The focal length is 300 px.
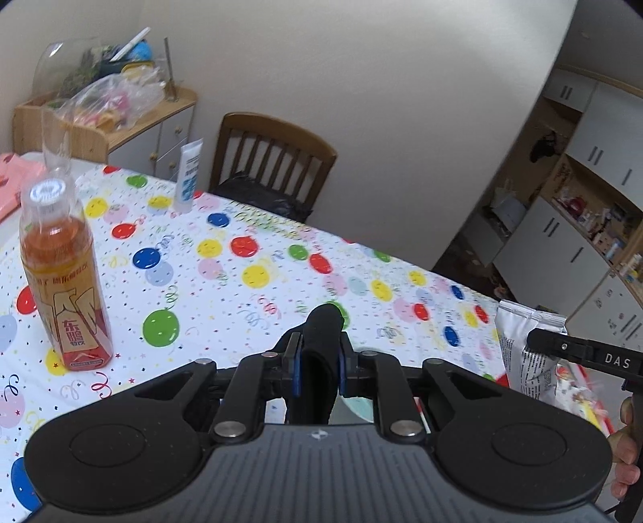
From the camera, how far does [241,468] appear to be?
0.152ft

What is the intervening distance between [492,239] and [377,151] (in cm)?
202.2

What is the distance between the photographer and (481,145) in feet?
3.473

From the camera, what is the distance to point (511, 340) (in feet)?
0.716

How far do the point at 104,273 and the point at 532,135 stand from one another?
3.366 m

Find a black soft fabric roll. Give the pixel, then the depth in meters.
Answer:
[320, 350], 0.118 meters

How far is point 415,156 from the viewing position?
110.4cm

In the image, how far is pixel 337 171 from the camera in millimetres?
1141

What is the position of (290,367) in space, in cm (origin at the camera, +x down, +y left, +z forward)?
(3.5, 1.0, 10.2)

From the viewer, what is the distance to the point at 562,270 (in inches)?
65.86

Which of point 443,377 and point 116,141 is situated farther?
point 116,141

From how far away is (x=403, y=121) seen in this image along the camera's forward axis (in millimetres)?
1013

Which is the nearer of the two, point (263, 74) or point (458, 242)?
point (263, 74)

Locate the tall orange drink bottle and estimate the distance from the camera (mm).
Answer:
(60, 278), 151 mm

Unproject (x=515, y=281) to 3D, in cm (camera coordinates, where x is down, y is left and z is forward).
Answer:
(10.8, -164.1, 213.6)

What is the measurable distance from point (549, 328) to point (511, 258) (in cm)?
250.8

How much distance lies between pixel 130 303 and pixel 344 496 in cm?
34.1

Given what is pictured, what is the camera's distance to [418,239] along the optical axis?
1.353m

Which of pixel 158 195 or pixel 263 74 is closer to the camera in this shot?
pixel 158 195
